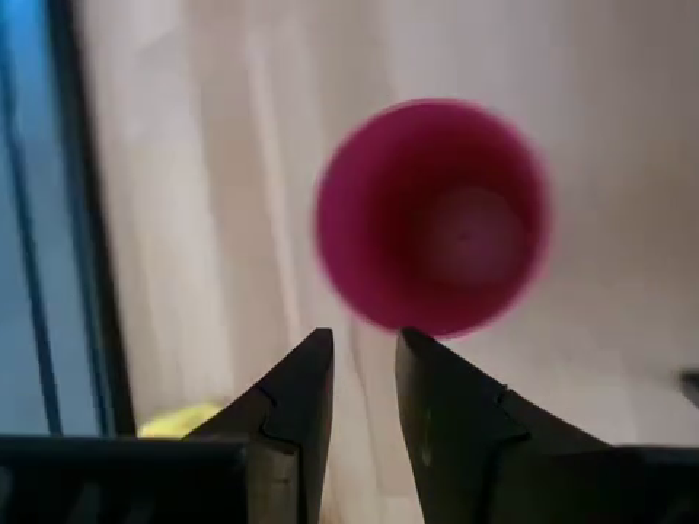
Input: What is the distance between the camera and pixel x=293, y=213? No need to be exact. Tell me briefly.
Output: Around 12 inches.
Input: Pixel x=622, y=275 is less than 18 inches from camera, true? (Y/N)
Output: Y.
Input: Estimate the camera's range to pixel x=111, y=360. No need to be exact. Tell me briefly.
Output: Roughly 14 inches.
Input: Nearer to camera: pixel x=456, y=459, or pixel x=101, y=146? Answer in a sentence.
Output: That would be pixel x=456, y=459.
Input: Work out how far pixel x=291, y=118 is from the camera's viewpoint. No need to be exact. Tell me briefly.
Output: About 12 inches from the camera.
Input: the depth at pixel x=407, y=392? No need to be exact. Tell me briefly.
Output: Somewhere near 4 inches.
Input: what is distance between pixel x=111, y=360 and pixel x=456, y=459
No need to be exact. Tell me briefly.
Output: Looks like 14 inches.
